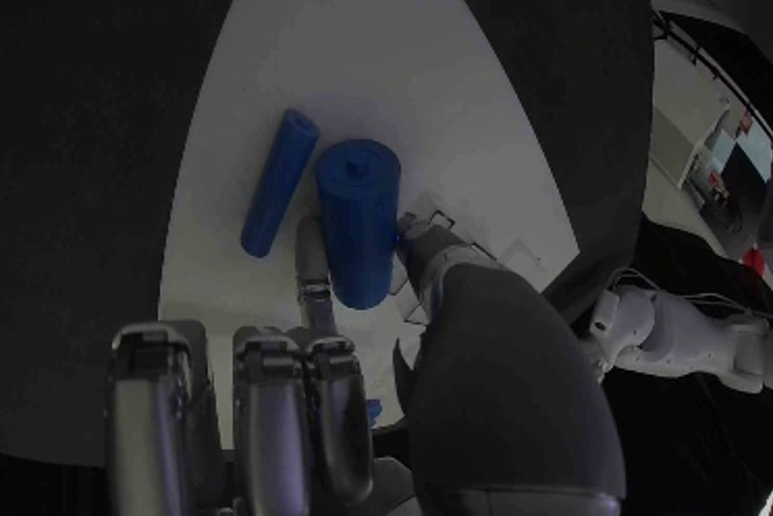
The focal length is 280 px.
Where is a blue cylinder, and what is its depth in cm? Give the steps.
Position in the image: (294, 144)
Endpoints: (251, 252), (304, 117)
Apparent span = √((304 - 251)² + (252 - 117)²) = 145 px
Actual span ≈ 4.9 cm
Depth = focal length · actual span / apparent span = 280 · 4.9 / 145 = 9.5 cm
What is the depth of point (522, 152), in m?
0.151
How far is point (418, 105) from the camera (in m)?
0.110
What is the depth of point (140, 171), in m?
0.082
